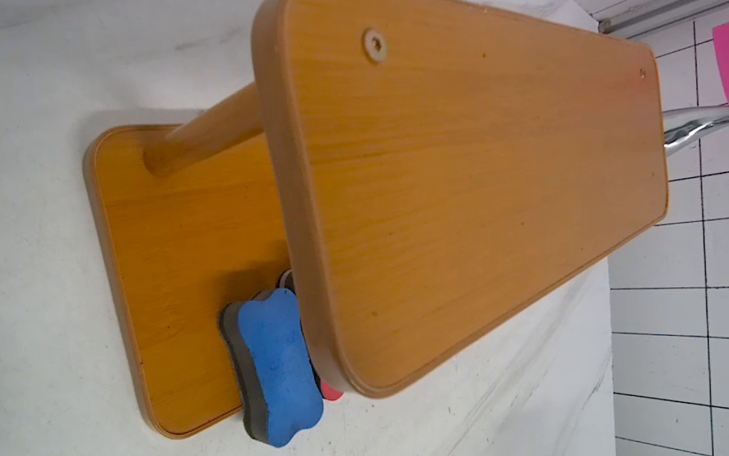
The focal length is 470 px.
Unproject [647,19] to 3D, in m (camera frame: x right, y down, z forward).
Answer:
(0.363, -0.251, 0.702)

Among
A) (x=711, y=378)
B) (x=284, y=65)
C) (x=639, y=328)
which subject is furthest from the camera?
(x=639, y=328)

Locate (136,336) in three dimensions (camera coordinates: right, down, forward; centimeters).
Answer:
(-10.2, 4.6, 19.7)

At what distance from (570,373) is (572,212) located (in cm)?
42.4

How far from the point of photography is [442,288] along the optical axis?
0.14m

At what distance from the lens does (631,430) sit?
0.70m

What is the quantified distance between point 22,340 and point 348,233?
15.1 centimetres

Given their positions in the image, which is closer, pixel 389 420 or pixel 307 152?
pixel 307 152

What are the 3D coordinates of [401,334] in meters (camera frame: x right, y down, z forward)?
(0.009, 0.026, 0.123)

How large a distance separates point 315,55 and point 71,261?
14.7cm

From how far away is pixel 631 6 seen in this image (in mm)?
699

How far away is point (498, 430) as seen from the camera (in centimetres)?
44.2

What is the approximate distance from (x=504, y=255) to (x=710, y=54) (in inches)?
26.41

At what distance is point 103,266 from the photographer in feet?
0.65

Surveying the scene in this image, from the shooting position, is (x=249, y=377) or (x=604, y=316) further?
(x=604, y=316)

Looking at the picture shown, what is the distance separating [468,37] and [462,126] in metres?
0.03

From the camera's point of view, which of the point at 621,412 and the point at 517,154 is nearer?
the point at 517,154

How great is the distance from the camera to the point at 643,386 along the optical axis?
69.8 cm

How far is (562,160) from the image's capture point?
0.20 m

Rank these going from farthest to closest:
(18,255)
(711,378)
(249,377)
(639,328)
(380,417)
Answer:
(639,328), (711,378), (380,417), (249,377), (18,255)

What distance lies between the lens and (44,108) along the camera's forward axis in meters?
0.19

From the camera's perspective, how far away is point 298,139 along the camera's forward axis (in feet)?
0.34

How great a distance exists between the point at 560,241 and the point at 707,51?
0.63 metres
